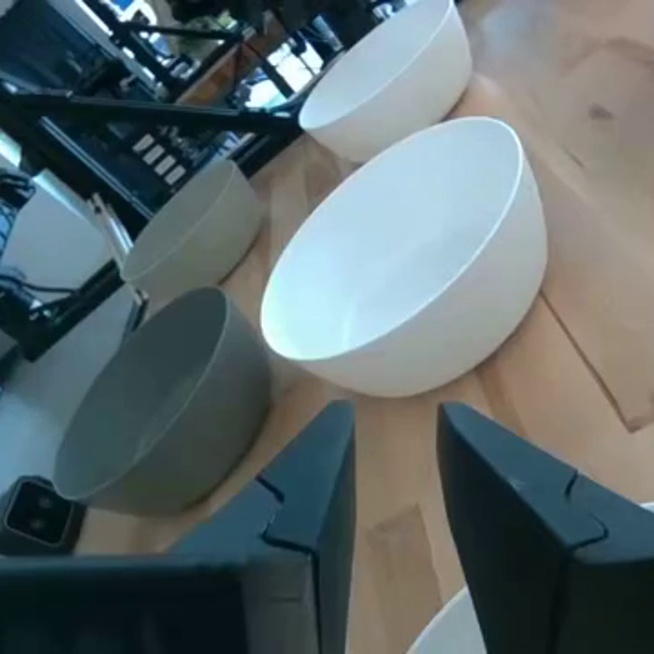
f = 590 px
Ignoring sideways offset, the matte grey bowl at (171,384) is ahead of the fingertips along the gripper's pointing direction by 0.309 m.
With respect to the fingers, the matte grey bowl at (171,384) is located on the left.
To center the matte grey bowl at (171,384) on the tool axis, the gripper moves 0.150 m to the left and 0.144 m down.
